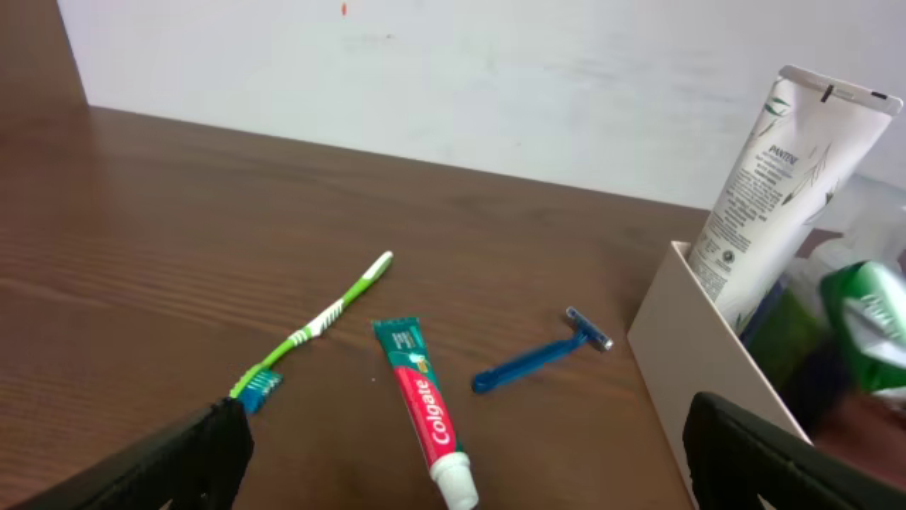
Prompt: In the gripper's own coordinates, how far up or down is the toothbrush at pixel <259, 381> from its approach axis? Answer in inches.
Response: Down 4.7 in

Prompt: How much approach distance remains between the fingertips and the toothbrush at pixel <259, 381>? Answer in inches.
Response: ~5.7 in

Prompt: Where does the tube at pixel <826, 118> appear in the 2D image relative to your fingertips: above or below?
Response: Above

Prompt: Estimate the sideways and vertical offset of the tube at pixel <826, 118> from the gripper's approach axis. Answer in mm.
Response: Right 191 mm and up 33 mm

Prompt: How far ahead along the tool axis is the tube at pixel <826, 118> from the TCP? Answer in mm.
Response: ~172 mm

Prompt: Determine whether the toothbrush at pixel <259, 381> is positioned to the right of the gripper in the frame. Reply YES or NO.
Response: NO

